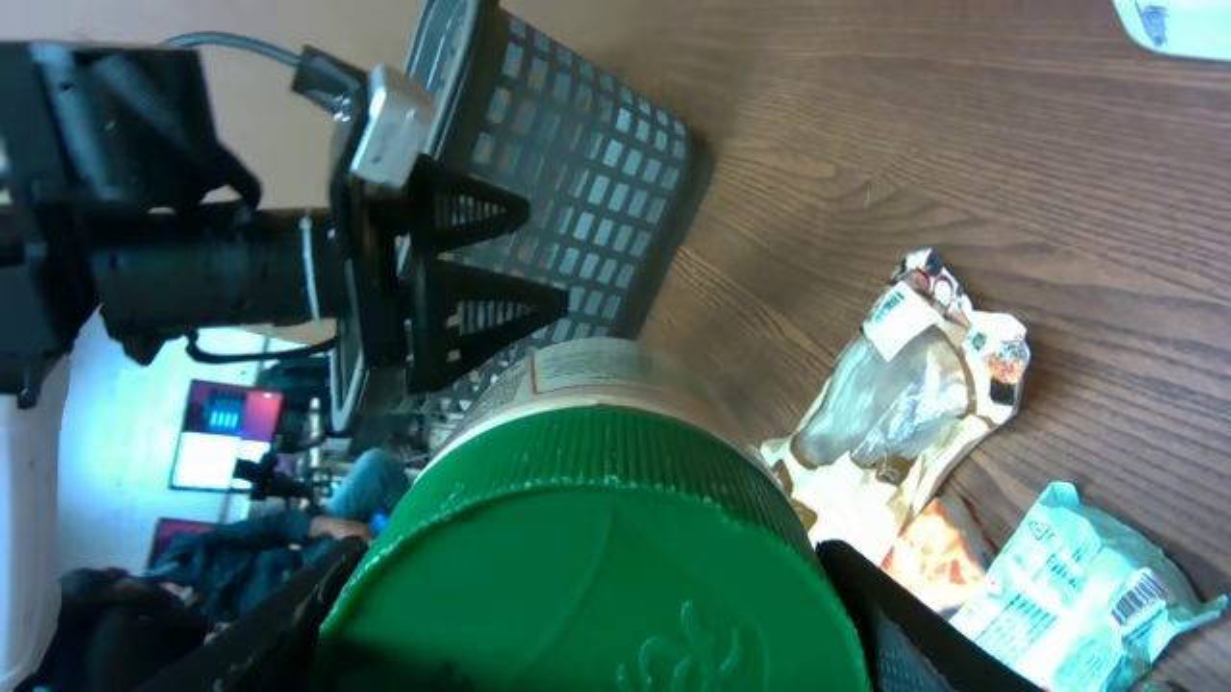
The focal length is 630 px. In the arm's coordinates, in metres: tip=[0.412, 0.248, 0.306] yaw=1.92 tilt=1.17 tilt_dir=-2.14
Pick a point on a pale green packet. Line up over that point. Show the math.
Pale green packet: pixel (1080, 614)
Where the gripper would land: (1227, 598)
Gap right in the picture ≈ -0.049 m
Gap up in the picture ≈ -0.008 m
Picture right, in the arm's axes = (cos(yaw), sin(yaw)) = (cos(1.92), sin(1.92)) = (-0.342, 0.940)
Picture up, in the arm's axes = (-sin(yaw), cos(yaw)) = (-0.940, -0.342)
Move = gap right × picture right + gap up × picture up = -0.049 × (-0.342, 0.940) + (-0.008) × (-0.940, -0.342) = (0.024, -0.043) m
Goal = tip + move = (0.412, 0.248) + (0.024, -0.043) = (0.436, 0.205) m
Distance to move = √(0.024² + (-0.043)²) = 0.049 m
Lined up to begin with (within 0.02 m)? 0.049 ≥ 0.02, so no
